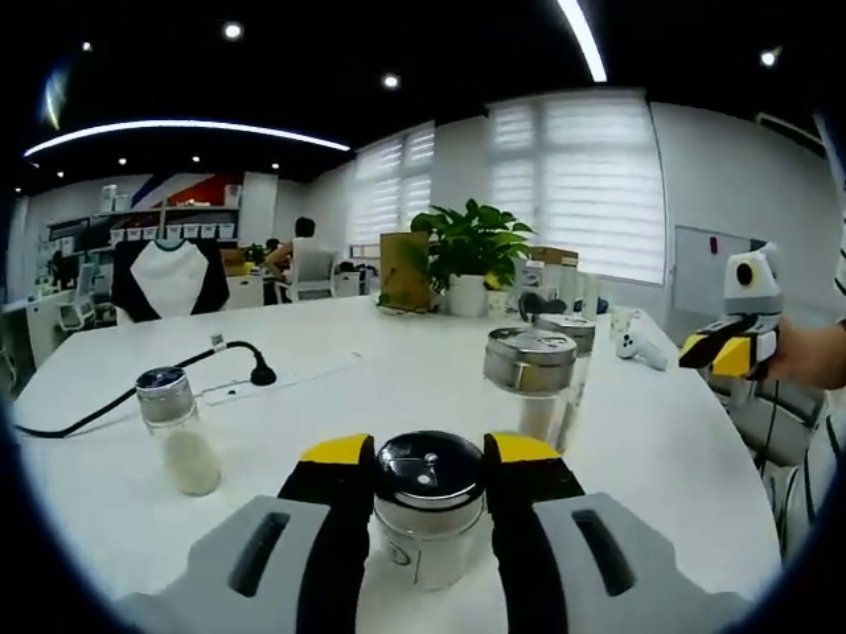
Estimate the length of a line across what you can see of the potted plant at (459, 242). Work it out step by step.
Real size ~ 33.2 cm
Opposite edges: (425, 213), (507, 284)
Apparent size = sqrt((507 - 425)**2 + (284 - 213)**2) = 108 px
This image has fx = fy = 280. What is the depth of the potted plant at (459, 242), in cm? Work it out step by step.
Distance from the camera = focal length * real size / apparent size = 280 * 33.2 / 108 = 86.1 cm
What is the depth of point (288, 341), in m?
0.486
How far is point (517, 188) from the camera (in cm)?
229.7
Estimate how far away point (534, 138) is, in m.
2.097
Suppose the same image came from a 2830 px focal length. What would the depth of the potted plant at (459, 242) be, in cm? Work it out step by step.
Distance from the camera = focal length * real size / apparent size = 2830 * 33.2 / 108 = 870.0 cm
